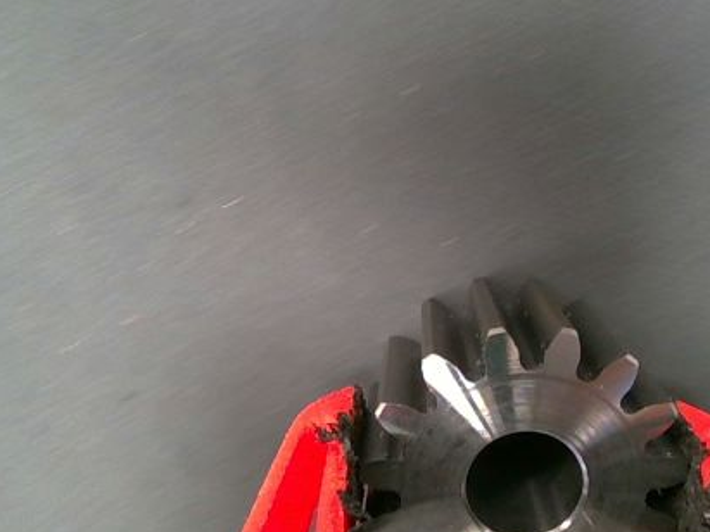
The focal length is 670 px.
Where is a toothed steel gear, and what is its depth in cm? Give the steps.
Location: (519, 465)
Endpoints: (381, 426), (669, 486)
Apparent size = sqrt((669 - 381)^2 + (486 - 426)^2) = 294 px
Actual size ≈ 3.8 cm
Depth = focal length * actual size / apparent size = 670 * 3.8 / 294 = 8.7 cm
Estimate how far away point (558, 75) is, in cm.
9.8
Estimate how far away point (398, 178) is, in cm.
10.0
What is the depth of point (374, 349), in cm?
10.5
